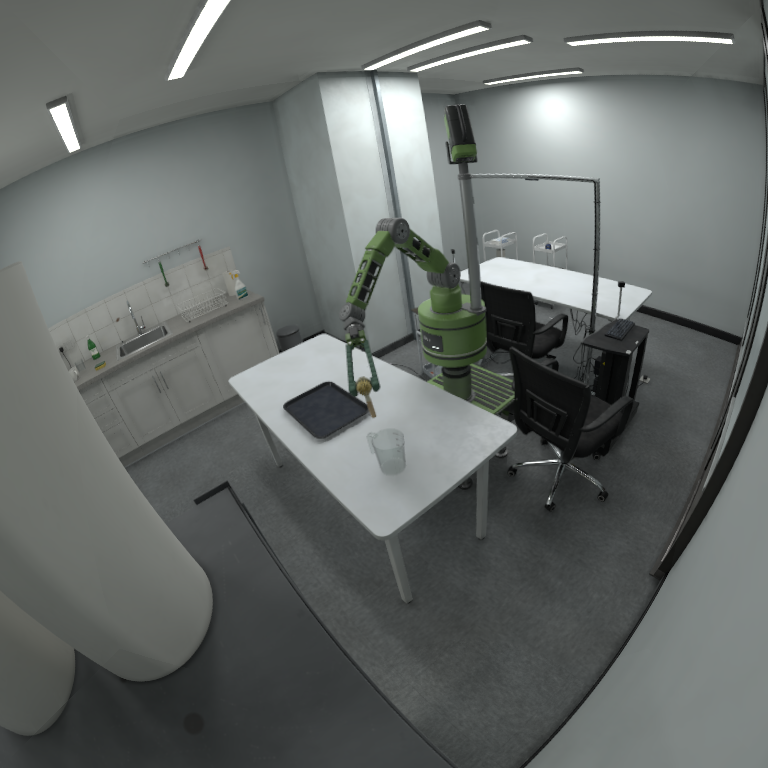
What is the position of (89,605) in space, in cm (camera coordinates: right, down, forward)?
(-14.1, 10.6, 12.9)

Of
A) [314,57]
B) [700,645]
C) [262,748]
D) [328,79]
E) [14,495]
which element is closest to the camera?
[14,495]

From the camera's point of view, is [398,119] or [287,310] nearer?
[398,119]

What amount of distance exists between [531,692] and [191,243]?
4008 mm

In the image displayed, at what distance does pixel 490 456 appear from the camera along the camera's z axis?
4.805 feet

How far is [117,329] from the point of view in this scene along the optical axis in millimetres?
2975

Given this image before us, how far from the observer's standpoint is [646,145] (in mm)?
2844

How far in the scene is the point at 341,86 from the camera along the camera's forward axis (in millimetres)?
2568

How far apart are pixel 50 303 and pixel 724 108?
20.825ft

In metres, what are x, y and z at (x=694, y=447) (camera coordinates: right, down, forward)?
(2.152, 0.440, 2.092)

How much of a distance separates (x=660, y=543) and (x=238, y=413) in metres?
3.387

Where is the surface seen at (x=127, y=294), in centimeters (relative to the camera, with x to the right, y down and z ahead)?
(-230.8, -80.5, 293.7)

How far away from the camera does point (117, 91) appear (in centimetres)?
141.9

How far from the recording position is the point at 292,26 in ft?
4.560

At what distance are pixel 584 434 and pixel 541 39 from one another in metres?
2.716

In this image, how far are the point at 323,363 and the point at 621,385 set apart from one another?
1781 millimetres

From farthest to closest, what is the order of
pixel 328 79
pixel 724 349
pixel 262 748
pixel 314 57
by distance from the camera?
pixel 724 349 > pixel 328 79 > pixel 314 57 > pixel 262 748

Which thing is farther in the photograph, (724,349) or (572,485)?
(724,349)

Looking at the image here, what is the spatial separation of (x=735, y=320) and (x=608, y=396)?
2517 mm

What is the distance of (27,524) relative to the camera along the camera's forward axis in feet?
0.344

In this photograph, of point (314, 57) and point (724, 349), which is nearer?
point (314, 57)

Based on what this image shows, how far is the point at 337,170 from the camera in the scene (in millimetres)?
2873

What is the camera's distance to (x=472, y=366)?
8.046 ft
